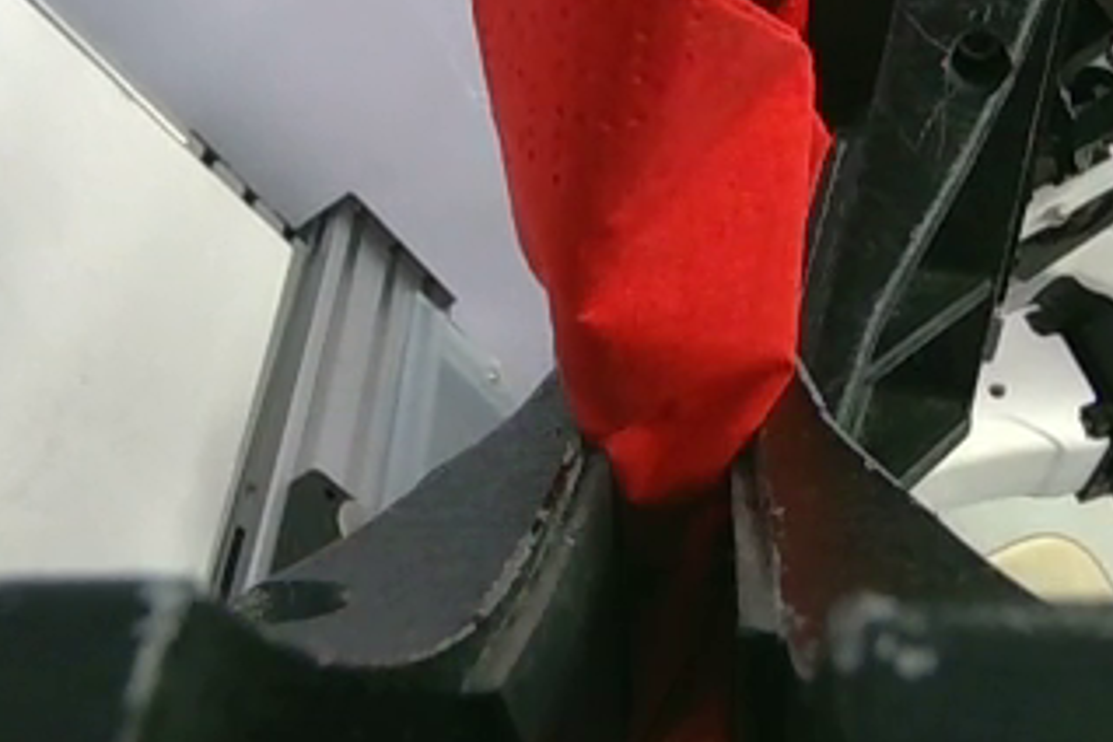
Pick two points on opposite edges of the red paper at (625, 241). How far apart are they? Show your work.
Physical span ≈ 2.2 cm
Edges: (525, 257), (805, 214)
Span in pixels = √((805 - 525)² + (257 - 214)²) = 283 px
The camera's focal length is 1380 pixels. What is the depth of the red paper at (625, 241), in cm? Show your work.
Depth = focal length × physical span / span in pixels = 1380 × 2.2 / 283 = 10.7 cm
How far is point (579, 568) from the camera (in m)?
0.08
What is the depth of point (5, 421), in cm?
47.5
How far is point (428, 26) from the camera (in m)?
0.72
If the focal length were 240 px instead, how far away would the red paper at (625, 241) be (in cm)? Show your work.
Depth = focal length × physical span / span in pixels = 240 × 2.2 / 283 = 1.9 cm
